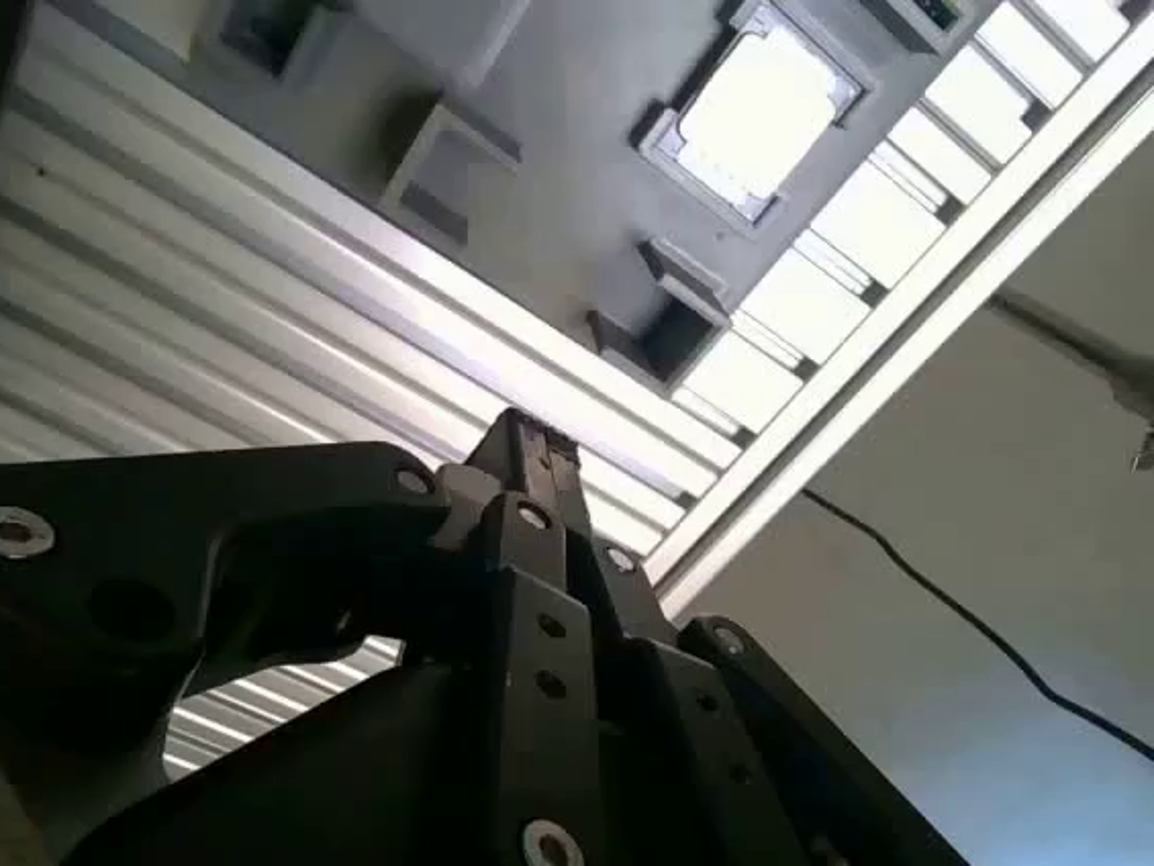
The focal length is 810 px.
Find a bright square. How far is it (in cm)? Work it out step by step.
Location: (760, 113)
Opposite edges: (711, 77), (806, 152)
Size in the image = √((806 - 711)² + (152 - 77)²) = 121 px
Physical size ≈ 4.2 cm
Distance from the camera = focal length · physical size / size in the image = 810 · 4.2 / 121 = 28.1 cm
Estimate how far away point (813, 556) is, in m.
1.414
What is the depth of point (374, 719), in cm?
7.8
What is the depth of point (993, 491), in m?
1.343
